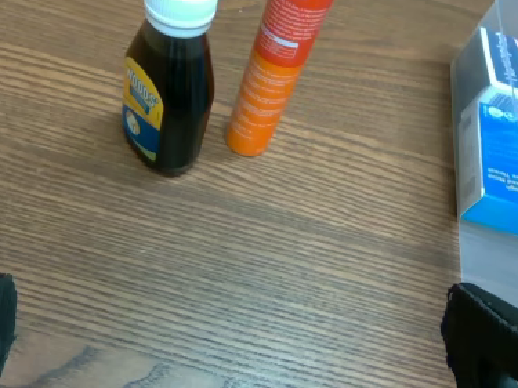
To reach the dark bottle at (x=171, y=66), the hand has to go left.
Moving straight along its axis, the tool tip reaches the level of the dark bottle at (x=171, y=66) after twelve centimetres.
